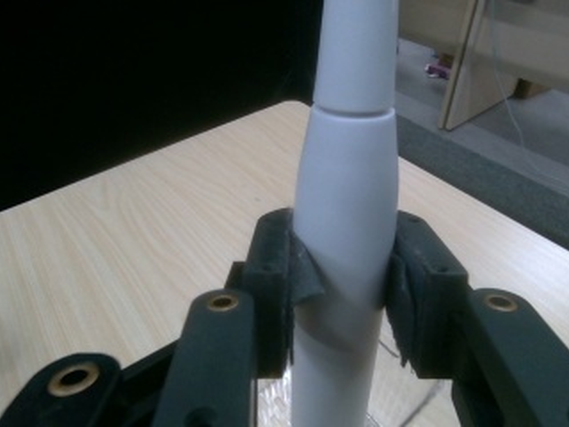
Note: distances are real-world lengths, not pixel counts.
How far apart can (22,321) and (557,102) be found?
230.1 cm

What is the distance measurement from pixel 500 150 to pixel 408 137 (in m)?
0.391

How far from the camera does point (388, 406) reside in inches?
11.67

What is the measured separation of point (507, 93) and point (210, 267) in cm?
202.2

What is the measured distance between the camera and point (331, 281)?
0.298 ft

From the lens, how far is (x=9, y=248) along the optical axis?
446 millimetres

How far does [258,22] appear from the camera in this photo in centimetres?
70.6

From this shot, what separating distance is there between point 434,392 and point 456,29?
1622 millimetres

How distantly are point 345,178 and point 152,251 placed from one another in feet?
1.268

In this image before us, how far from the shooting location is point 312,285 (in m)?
0.088

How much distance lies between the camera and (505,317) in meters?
0.063

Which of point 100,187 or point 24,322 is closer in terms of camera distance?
point 24,322

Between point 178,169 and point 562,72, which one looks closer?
point 178,169

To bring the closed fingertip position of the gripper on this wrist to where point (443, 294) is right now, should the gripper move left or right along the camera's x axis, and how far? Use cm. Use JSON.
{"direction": "right", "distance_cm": 1.7}

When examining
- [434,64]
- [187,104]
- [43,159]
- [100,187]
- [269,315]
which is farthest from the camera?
[434,64]

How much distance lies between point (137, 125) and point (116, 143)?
4.6 cm

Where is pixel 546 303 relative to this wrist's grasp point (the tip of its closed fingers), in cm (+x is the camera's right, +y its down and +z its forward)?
(23.9, 7.8, 24.7)

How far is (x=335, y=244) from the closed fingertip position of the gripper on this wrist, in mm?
25

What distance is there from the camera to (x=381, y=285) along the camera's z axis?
0.308ft

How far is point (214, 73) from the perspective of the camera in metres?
0.701

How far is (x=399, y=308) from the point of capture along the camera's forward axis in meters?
0.086

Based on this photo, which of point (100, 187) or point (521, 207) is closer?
point (100, 187)

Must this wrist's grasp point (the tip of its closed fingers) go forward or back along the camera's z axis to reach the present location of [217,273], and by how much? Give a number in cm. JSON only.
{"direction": "forward", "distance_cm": 29.2}

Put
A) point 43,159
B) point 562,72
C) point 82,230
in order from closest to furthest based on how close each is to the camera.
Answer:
point 82,230 → point 43,159 → point 562,72

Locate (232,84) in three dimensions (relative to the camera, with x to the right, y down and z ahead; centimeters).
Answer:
(-9.8, -24.3, 73.1)

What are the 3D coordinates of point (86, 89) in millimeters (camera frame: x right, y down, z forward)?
(-298, -186, 592)

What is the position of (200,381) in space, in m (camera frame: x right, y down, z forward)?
(-0.011, 0.023, 0.053)
